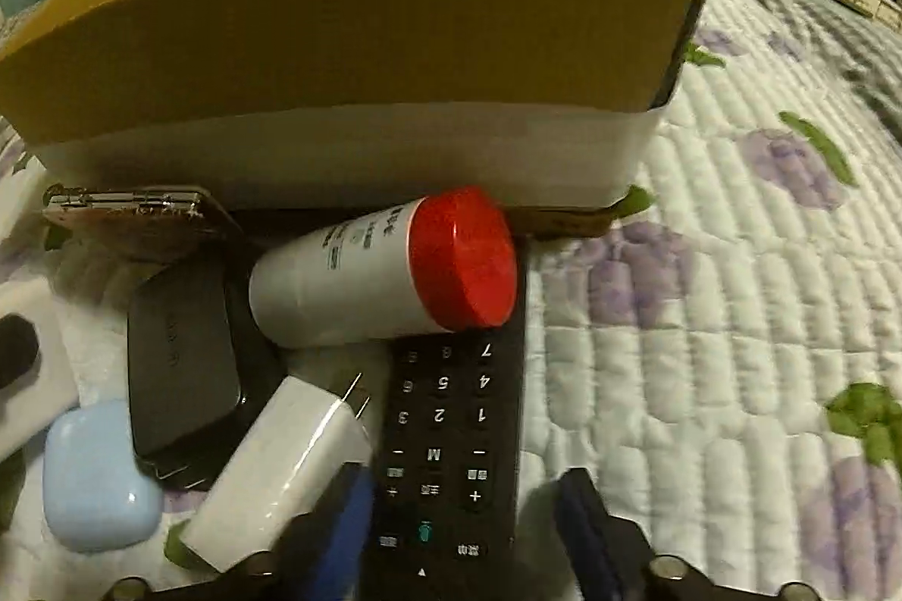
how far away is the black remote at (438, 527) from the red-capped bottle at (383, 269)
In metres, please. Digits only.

0.064

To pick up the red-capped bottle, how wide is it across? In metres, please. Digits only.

0.033

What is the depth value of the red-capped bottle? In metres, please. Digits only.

0.109

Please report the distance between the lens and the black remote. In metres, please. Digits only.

0.109

